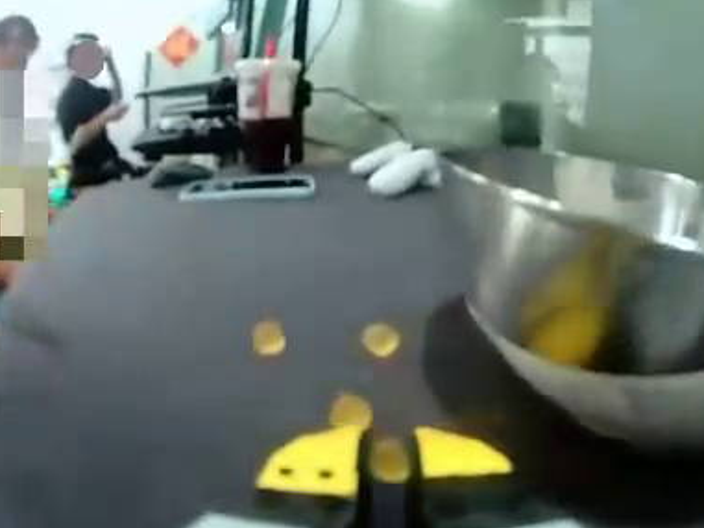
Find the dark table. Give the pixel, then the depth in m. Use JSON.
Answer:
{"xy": [133, 416], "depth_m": 0.127}

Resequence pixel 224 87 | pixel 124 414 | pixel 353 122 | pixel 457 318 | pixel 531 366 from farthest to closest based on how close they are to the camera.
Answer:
pixel 353 122 > pixel 224 87 > pixel 457 318 > pixel 124 414 > pixel 531 366

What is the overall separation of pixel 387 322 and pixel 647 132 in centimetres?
50.0

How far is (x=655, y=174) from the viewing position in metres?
0.16

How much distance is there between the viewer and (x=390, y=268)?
0.867 ft

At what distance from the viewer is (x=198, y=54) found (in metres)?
3.25

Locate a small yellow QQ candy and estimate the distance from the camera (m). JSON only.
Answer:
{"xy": [388, 456], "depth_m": 0.118}

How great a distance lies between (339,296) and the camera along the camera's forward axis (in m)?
0.23

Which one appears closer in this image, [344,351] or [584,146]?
[344,351]

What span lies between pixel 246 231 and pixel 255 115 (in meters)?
0.31

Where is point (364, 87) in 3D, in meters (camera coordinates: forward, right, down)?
(1.070, 0.031, -0.523)

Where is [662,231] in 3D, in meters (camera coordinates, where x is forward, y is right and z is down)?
(0.155, 0.161, -0.016)

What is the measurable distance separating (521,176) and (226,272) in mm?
192

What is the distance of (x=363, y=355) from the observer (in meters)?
0.17

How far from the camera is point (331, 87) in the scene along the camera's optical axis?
124.1 cm

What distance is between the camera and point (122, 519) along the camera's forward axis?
0.09 metres

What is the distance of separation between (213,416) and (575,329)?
0.13m

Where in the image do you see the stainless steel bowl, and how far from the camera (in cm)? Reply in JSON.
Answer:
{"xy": [669, 301], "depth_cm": 5.3}

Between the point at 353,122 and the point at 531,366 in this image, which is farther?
the point at 353,122

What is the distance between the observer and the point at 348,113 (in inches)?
47.01
